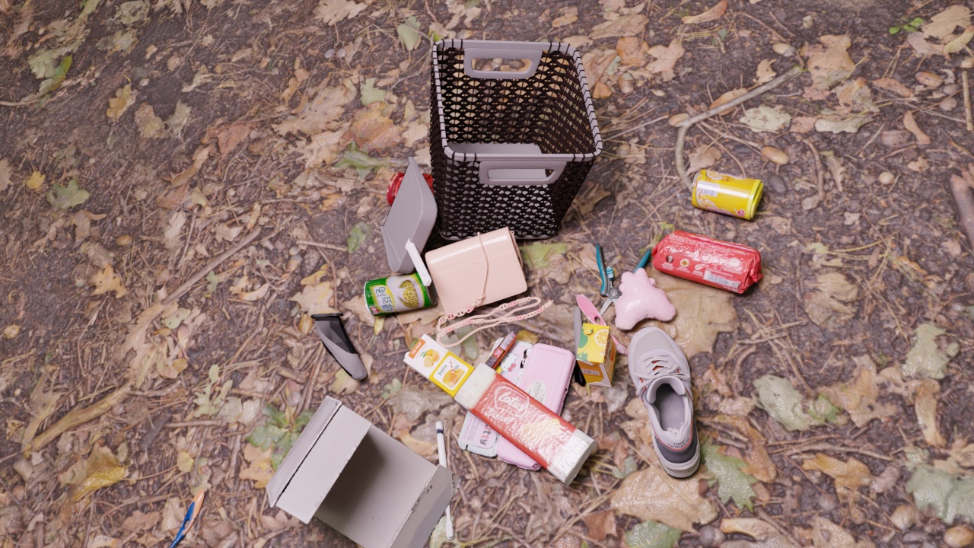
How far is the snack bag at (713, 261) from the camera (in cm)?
112.1
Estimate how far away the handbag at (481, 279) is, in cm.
115.7
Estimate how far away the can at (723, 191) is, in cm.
117.2
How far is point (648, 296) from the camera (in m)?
1.107
